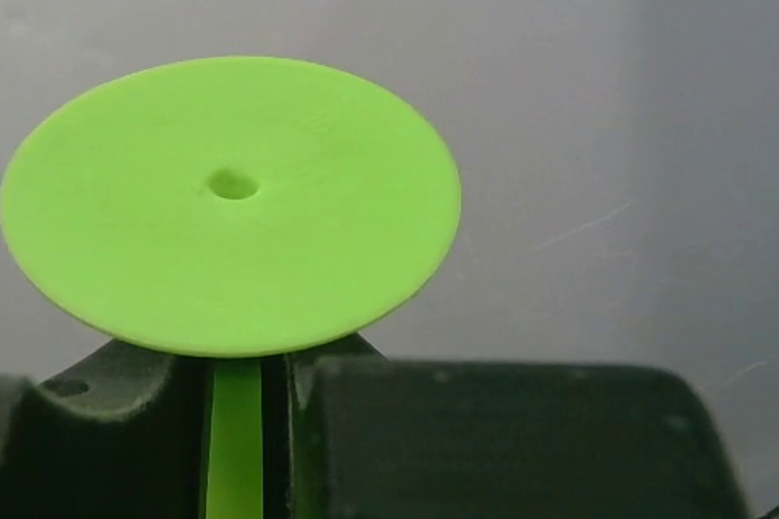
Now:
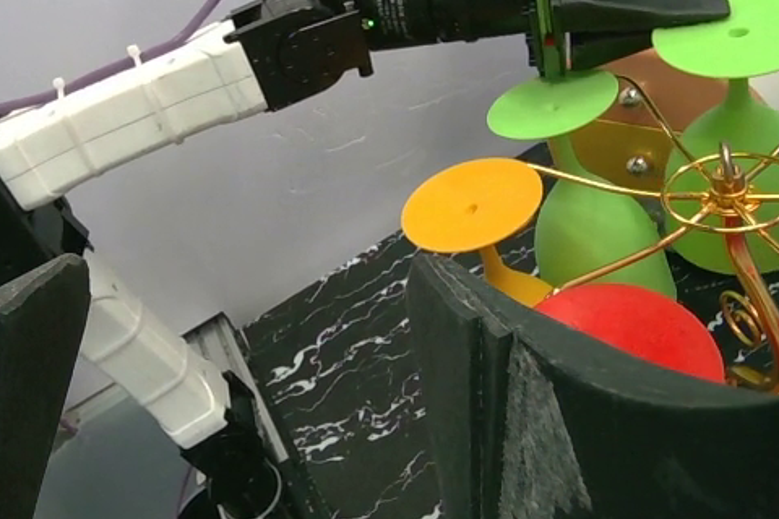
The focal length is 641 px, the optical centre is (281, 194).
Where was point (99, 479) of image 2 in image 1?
out of view
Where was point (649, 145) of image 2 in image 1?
out of view
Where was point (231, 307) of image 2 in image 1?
out of view
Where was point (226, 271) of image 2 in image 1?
out of view
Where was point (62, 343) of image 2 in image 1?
on the gripper
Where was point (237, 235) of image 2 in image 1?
out of view
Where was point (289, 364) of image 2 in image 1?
out of view
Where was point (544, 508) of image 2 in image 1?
on the gripper
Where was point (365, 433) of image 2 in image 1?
out of view
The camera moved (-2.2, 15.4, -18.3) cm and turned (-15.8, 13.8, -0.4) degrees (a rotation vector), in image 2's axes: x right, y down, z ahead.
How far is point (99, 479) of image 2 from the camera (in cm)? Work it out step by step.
Same point in image 1: out of view, so can't triangulate
Depth by eye ≈ 77.3 cm
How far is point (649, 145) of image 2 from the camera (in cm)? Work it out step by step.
Same point in image 1: out of view, so can't triangulate
Depth by eye ≈ 58.7 cm
